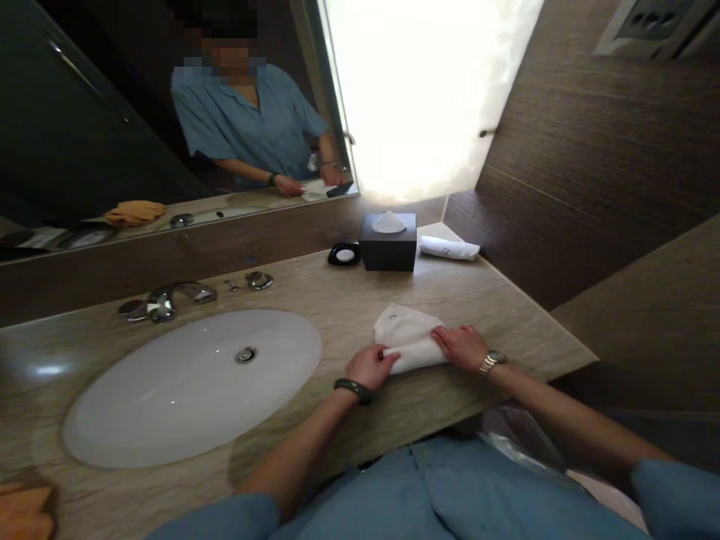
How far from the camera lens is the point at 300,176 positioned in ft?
3.813

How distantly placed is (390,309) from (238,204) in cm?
85.4

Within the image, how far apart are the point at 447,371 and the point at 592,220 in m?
0.433

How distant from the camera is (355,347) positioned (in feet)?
1.624

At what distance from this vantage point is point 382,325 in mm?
507

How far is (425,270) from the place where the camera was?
628 mm

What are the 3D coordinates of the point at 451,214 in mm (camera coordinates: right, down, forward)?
(279, -224, 696)

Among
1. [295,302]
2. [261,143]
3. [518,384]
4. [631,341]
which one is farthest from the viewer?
[261,143]

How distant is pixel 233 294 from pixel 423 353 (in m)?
0.515

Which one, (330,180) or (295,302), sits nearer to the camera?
(295,302)

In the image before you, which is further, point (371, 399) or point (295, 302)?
point (295, 302)

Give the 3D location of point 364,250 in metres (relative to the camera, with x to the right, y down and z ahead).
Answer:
(0.014, -0.064, 0.573)

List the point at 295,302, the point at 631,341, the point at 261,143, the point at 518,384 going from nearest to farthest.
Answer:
the point at 518,384, the point at 631,341, the point at 295,302, the point at 261,143

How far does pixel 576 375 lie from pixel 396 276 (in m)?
0.481

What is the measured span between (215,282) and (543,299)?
32.15 inches

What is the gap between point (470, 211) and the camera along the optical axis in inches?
23.56

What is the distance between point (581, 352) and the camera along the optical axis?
0.432 m

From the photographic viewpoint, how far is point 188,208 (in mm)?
1028

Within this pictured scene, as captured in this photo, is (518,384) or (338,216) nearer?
(518,384)

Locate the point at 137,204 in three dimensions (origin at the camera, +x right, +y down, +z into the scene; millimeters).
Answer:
(-818, -322, 979)

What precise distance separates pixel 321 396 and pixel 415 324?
246mm

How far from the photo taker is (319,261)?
0.700 m

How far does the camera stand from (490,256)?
0.602 meters
